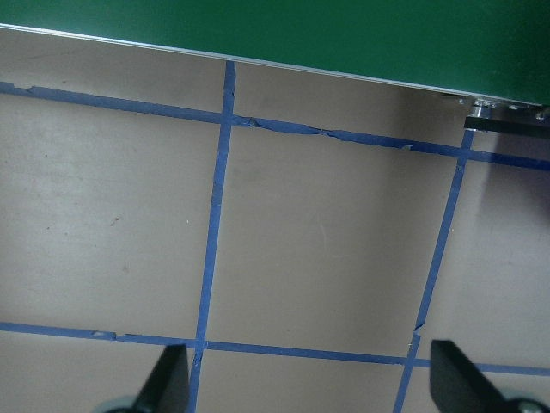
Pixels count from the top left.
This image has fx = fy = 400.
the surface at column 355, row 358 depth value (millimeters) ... 453
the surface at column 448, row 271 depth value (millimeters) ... 434
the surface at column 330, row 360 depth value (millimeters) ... 451
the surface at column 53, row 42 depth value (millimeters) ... 350
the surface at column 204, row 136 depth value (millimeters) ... 380
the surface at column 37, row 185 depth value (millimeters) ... 381
